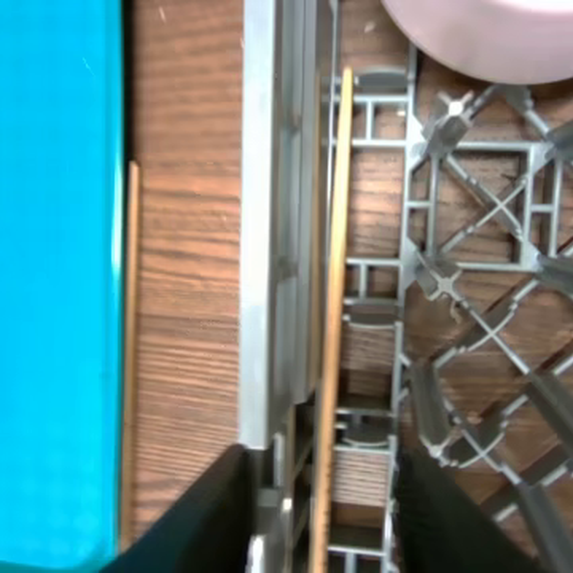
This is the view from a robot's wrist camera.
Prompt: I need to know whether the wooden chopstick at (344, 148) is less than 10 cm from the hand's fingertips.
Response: No.

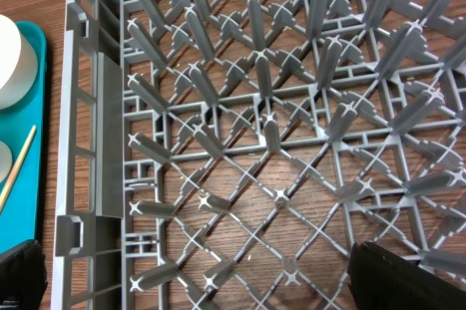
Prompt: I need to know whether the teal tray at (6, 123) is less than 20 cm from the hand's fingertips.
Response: No.

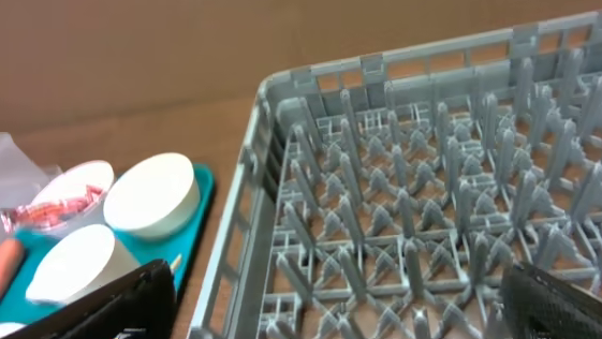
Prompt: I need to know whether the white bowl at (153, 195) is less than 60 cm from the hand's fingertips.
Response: Yes.

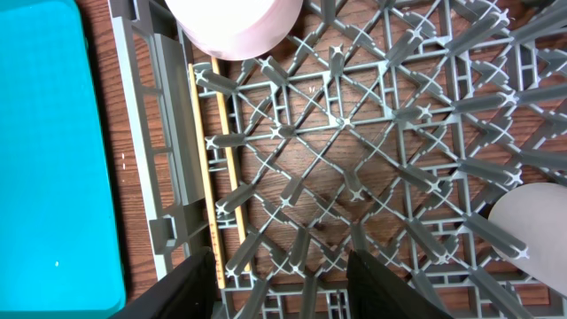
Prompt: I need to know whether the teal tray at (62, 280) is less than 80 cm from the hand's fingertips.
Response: Yes.

